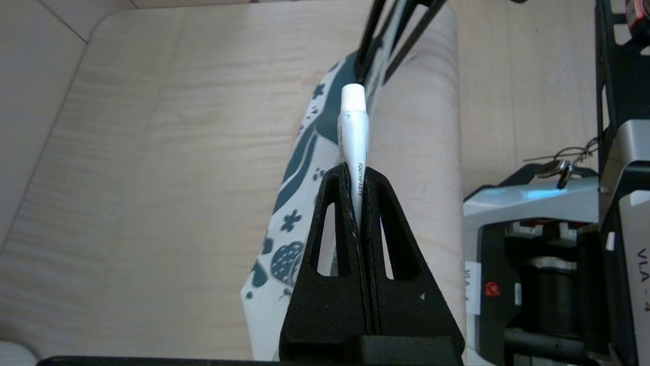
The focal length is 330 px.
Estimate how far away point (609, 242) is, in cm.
36.1
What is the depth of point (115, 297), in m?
0.241
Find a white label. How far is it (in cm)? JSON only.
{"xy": [473, 266], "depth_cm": 69.0}
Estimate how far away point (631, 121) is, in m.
0.370
